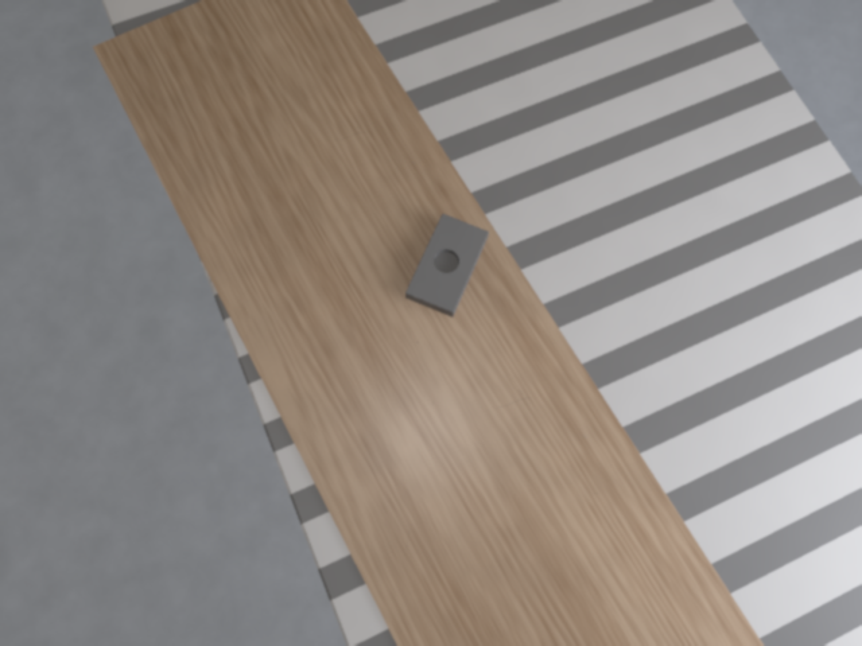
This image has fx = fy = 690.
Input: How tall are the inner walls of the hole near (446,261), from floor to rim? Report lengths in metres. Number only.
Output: 0.006
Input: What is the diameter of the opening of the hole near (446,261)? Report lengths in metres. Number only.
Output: 0.019
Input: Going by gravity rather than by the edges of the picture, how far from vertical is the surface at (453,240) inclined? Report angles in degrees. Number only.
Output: 90
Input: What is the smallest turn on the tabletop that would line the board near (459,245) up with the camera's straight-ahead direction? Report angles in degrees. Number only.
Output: 19
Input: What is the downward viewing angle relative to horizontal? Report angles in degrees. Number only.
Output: 73
